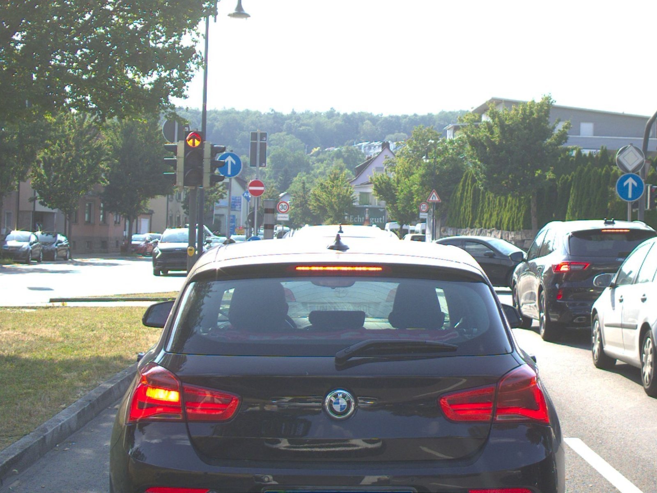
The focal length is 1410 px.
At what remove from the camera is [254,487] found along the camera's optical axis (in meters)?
4.75

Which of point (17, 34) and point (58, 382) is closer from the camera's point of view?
point (58, 382)

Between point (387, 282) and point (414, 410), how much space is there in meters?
0.59

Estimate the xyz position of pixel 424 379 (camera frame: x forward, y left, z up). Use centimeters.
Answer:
(493, -34, -46)

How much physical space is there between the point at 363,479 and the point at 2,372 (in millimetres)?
9160

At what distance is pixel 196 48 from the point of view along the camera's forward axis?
16907mm

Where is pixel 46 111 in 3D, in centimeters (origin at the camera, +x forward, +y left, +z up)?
(1569, 314, 150)

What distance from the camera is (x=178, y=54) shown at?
1660 centimetres

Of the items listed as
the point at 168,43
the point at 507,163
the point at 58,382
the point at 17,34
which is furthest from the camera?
the point at 507,163

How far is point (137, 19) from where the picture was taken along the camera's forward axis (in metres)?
18.4

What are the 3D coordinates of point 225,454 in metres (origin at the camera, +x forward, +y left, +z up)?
(4.89, 0.36, -0.72)

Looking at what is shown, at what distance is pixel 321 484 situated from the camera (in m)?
4.80

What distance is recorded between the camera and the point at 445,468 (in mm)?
4891

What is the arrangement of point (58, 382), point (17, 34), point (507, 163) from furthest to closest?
point (507, 163), point (17, 34), point (58, 382)

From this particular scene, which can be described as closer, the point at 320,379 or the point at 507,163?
the point at 320,379

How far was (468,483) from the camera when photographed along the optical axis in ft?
15.9

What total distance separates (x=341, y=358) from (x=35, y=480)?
404cm

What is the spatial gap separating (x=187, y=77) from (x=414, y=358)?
43.2ft

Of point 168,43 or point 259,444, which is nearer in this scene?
point 259,444

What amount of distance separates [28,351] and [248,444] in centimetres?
1102

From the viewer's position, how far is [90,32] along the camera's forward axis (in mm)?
18406

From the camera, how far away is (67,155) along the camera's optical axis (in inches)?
3000

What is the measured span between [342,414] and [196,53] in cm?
1241
